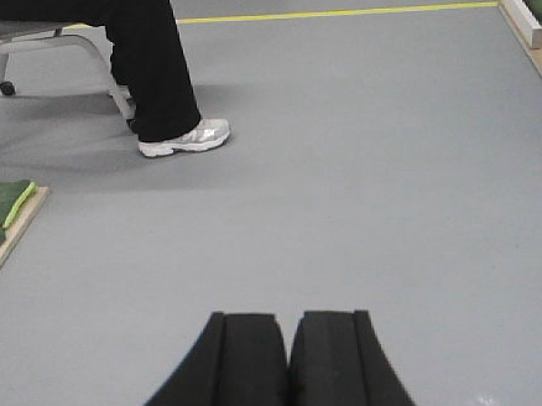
Looking at this photo, is point 364,88 farther from the camera than point 246,303? Yes or no?
Answer:
yes
For this image, determine the depth of point 337,240.
Answer:
roughly 1.49 meters
Depth to point 63,384, please.
Answer:
roughly 1.23 meters
what depth is point 94,376 at
Answer:
roughly 1.24 meters
Tell me: point 369,228 or point 333,141, which is nearer the camera?
Answer:
point 369,228
Using depth, how far is point 63,384 from point 94,376?
Answer:
roughly 0.06 meters
